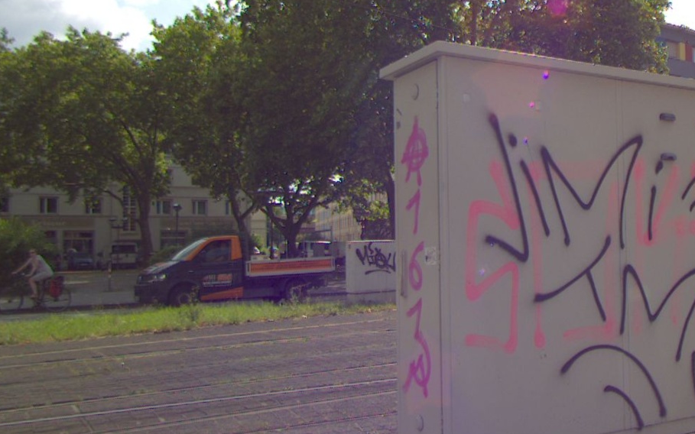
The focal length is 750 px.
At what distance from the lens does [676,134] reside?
3690 millimetres

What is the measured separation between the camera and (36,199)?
78.2 metres

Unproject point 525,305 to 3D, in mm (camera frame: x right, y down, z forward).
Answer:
(794, 383, 3292)

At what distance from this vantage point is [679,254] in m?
3.66

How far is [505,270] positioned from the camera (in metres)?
3.26

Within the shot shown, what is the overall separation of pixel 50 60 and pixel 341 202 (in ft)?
75.1

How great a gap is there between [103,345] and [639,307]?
9.17 metres

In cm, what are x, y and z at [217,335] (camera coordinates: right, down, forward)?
(-184, 169, 1176)

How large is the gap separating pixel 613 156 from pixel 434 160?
1.00m

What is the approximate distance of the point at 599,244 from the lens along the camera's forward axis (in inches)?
136

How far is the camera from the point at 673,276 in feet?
11.9

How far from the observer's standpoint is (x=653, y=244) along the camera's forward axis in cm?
361

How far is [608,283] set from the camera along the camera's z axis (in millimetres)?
3470

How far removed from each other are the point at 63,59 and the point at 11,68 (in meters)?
3.35

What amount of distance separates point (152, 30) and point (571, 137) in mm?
57250

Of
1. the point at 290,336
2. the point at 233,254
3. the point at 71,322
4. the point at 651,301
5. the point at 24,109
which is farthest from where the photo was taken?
the point at 24,109

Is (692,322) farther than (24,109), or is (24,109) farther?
(24,109)

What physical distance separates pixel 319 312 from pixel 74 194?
6953cm

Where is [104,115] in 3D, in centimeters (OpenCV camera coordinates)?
(-1647, -685, 5715)

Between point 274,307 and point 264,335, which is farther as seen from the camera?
point 274,307

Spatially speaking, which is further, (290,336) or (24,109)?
(24,109)

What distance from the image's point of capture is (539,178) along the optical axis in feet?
11.0

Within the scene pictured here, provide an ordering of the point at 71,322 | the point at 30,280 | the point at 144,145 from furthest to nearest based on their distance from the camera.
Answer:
the point at 144,145
the point at 30,280
the point at 71,322
